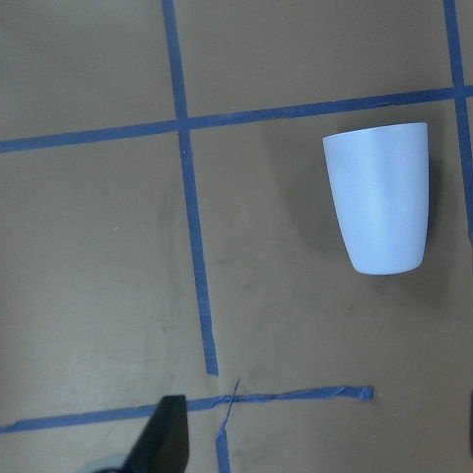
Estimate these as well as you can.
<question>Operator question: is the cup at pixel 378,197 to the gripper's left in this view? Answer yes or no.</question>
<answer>no</answer>
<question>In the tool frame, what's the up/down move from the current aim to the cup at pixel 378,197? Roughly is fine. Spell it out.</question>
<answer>up by seven centimetres</answer>
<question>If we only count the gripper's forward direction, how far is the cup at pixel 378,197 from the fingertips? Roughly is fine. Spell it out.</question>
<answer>seventeen centimetres</answer>
